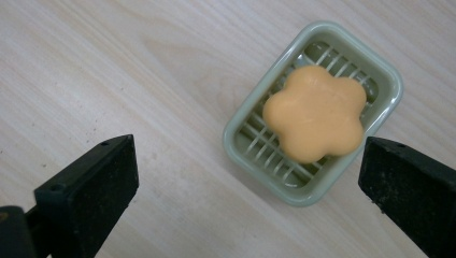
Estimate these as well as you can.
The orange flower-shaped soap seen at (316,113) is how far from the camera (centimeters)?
approximately 14.7 cm
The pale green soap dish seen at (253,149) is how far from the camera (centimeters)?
approximately 19.1 cm
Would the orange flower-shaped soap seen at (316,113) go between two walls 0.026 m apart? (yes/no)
no
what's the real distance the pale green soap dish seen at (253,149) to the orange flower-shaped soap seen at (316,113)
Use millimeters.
approximately 63 mm
